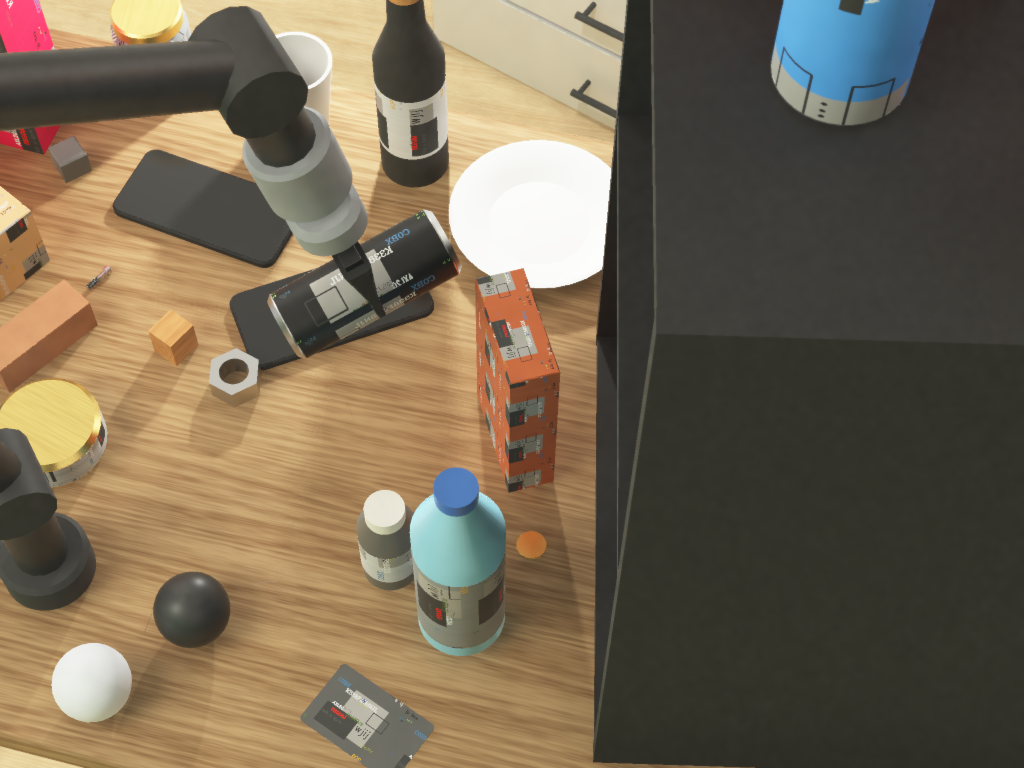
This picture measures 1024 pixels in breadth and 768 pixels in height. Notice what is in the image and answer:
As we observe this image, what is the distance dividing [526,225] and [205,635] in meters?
0.46

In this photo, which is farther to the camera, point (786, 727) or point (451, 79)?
point (451, 79)

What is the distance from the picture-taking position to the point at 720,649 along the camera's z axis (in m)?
1.08

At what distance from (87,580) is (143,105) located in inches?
18.75

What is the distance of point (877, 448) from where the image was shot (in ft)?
2.78

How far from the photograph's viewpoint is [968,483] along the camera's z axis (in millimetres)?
877

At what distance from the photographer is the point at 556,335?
1.46 meters

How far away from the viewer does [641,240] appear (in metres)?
1.14

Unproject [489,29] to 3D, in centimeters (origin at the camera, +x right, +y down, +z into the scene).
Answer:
(-3.3, -52.1, 256.2)

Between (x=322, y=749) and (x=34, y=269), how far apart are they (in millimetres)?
497

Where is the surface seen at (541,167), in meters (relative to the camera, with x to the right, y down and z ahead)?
(0.026, -0.190, 1.533)

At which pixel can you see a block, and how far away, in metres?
(173, 337), 1.416 metres

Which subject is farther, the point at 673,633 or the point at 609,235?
the point at 609,235

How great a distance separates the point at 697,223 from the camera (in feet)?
2.61

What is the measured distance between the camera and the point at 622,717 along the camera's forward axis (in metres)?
1.19

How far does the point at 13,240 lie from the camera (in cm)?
143.3

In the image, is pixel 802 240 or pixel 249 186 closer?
pixel 802 240

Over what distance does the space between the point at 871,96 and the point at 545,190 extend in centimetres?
73.8

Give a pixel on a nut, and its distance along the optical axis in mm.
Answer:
(229, 366), 1426 mm
